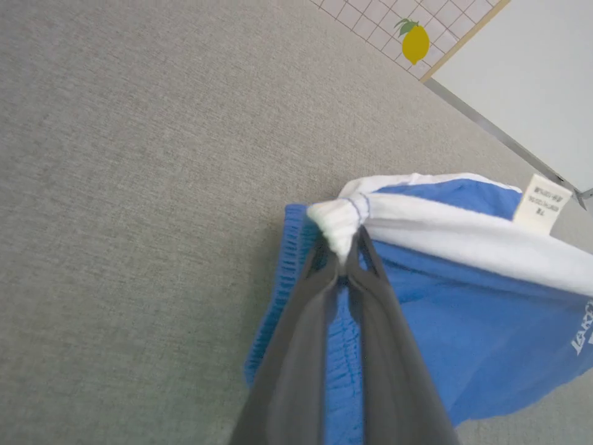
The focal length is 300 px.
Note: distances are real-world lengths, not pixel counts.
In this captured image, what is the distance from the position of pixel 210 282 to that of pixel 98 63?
0.134 metres

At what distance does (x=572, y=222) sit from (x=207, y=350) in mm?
553

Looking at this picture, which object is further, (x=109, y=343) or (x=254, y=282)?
(x=254, y=282)

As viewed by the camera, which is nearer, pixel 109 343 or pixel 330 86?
pixel 109 343

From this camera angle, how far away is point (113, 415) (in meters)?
0.127

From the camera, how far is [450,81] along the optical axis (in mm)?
991

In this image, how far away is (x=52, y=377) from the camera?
12.3 cm

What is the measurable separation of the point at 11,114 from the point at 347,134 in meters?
0.195

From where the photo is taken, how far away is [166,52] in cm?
19.1

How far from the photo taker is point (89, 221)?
144 millimetres

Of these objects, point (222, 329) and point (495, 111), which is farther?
point (495, 111)

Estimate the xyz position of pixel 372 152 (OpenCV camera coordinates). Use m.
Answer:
(0.062, -0.058, 0.241)

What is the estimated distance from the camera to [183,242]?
0.156 m

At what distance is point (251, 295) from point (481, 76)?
1.160m

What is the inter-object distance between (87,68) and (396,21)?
77.9 centimetres

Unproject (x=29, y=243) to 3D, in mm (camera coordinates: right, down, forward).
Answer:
(-109, 9, 133)

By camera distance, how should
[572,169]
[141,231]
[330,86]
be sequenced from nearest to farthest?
1. [141,231]
2. [330,86]
3. [572,169]

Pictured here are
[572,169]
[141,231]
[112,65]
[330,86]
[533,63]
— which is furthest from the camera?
[572,169]

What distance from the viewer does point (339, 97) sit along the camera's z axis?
251 millimetres

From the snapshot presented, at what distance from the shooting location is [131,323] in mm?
138

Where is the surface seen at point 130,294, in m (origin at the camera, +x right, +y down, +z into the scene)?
(-0.072, 0.031, 0.141)

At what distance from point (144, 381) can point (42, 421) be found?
3.5cm

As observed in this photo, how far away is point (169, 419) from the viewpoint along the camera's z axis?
5.28 inches
